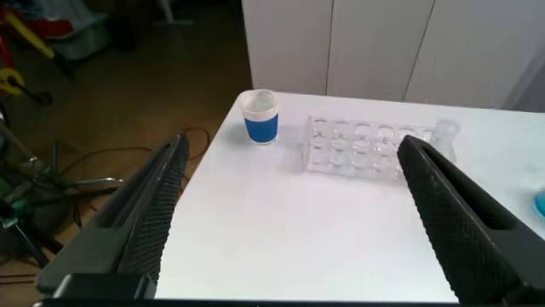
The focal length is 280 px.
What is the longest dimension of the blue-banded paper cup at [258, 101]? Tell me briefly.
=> Estimated 10.9 centimetres.
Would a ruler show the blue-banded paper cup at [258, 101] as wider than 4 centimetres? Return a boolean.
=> True
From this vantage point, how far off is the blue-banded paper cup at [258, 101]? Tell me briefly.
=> About 53.1 centimetres from the camera.
